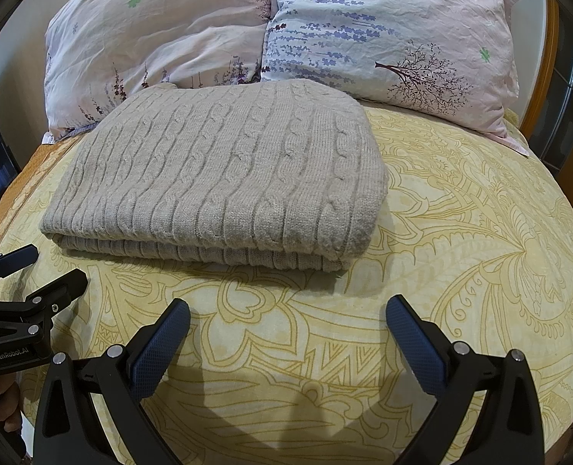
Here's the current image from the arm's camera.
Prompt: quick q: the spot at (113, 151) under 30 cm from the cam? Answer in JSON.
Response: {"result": true}

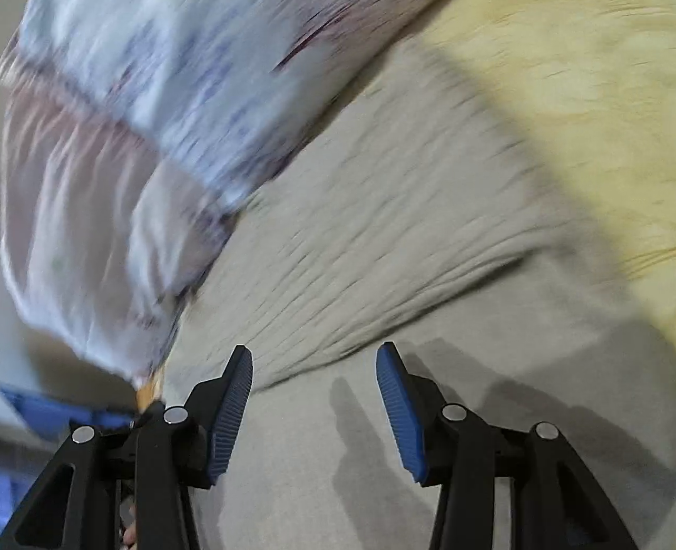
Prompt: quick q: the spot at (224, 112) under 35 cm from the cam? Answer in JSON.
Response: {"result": true}

